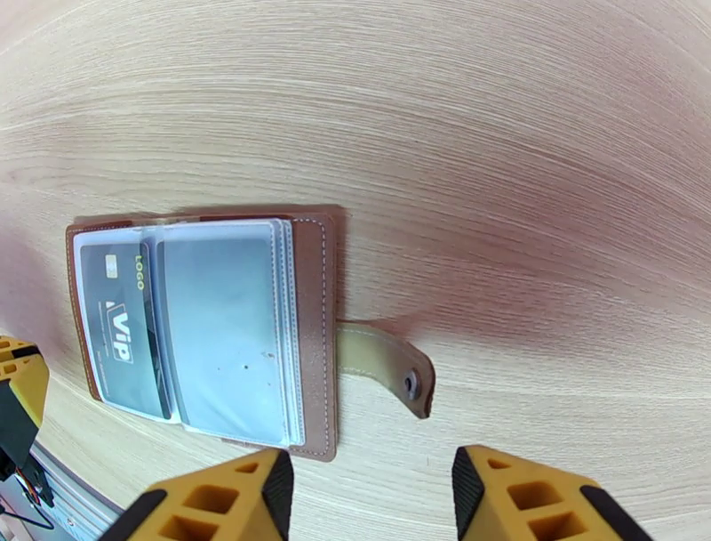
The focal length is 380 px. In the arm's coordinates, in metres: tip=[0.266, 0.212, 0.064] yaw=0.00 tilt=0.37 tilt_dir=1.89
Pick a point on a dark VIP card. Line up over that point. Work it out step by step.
Dark VIP card: pixel (115, 269)
Going straight down, the gripper lands at: (389, 388)
Offset right in the picture ≈ -0.126 m
Offset up in the picture ≈ 0.047 m
Picture right, in the arm's axes = (cos(yaw), sin(yaw)) = (cos(0.00), sin(0.00)) = (1.000, 0.000)
Picture up, in the arm's axes = (-sin(yaw), cos(yaw)) = (0.000, 1.000)
Move = offset right × picture right + offset up × picture up = -0.126 × (1.000, 0.000) + 0.047 × (0.000, 1.000) = (-0.126, 0.047) m
Goal = tip + move = (0.266, 0.212) + (-0.126, 0.047) = (0.140, 0.259) m
Distance to move = √((-0.126)² + 0.047²) = 0.134 m
Lined up already (within 0.02 m)? 0.134 ≥ 0.02, so no
